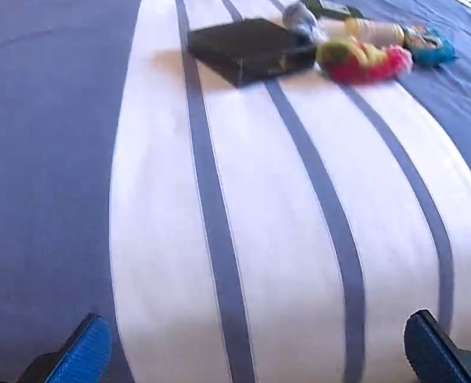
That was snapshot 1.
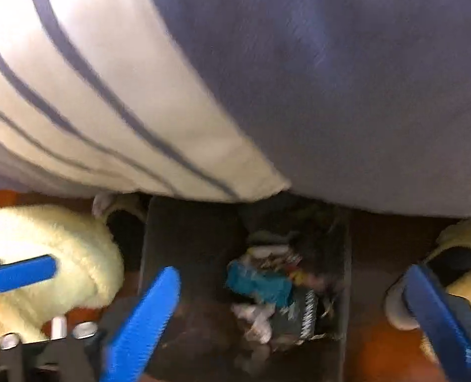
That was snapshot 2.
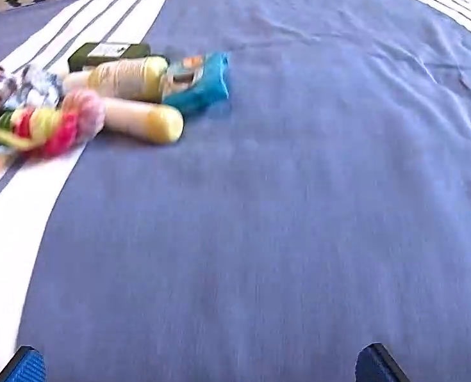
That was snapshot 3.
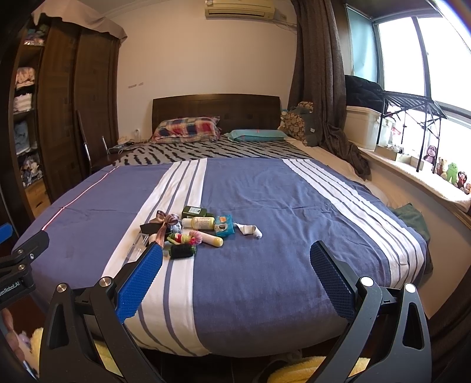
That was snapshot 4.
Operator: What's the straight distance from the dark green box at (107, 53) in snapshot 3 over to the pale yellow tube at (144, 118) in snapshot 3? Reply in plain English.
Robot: From the dark green box at (107, 53) in snapshot 3 to the pale yellow tube at (144, 118) in snapshot 3 it is 12.5 centimeters.
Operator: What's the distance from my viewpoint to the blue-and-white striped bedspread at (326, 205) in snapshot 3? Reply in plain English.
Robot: From the lens, the blue-and-white striped bedspread at (326, 205) in snapshot 3 is about 17.7 centimeters away.
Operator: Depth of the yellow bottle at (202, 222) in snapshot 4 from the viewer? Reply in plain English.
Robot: The distance between the lens and the yellow bottle at (202, 222) in snapshot 4 is 43.9 centimeters.
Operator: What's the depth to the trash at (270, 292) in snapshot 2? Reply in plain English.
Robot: Looking through the camera, the trash at (270, 292) in snapshot 2 is about 43.6 centimeters away.
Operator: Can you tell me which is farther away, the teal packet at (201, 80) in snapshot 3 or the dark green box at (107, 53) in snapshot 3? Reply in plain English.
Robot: Checking the teal packet at (201, 80) in snapshot 3 against the dark green box at (107, 53) in snapshot 3, the farther from the camera turns out to be the dark green box.
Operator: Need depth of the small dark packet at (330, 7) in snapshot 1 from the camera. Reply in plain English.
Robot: The small dark packet at (330, 7) in snapshot 1 appears at a camera distance of 31.1 centimeters.
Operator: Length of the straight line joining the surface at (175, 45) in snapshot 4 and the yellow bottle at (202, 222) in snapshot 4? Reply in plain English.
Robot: The distance separating the surface at (175, 45) in snapshot 4 and the yellow bottle at (202, 222) in snapshot 4 is roughly 223.9 centimeters.
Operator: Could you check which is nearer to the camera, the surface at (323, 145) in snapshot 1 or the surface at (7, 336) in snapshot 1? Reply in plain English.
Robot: Between the surface at (323, 145) in snapshot 1 and the surface at (7, 336) in snapshot 1, the one more in the foreground is the surface at (7, 336) in snapshot 1.
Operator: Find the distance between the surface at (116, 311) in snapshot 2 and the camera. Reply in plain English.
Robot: The depth at the surface at (116, 311) in snapshot 2 is 8.8 centimeters.
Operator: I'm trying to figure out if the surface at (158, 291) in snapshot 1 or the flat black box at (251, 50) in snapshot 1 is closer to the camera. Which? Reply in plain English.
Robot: Of the flat black box at (251, 50) in snapshot 1 and the surface at (158, 291) in snapshot 1, the one nearer the lens is the surface at (158, 291) in snapshot 1.
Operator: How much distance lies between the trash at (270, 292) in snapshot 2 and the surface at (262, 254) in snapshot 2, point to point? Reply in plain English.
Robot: Going straight from the trash at (270, 292) in snapshot 2 to the surface at (262, 254) in snapshot 2 covers 6.2 centimeters.
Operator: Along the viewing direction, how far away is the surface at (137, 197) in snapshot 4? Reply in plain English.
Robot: The camera sees the surface at (137, 197) in snapshot 4 at a depth of 60.6 centimeters.
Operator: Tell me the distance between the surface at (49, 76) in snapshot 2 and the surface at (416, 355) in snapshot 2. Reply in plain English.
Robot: The estimated distance from the surface at (416, 355) in snapshot 2 to the surface at (49, 76) in snapshot 2 is 51.6 centimeters.
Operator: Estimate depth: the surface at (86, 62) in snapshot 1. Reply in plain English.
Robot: The picture puts the surface at (86, 62) in snapshot 1 at a depth of 26.9 centimeters.
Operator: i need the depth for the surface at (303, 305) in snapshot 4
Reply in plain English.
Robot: The surface at (303, 305) in snapshot 4 is at a depth of 26.5 centimeters.
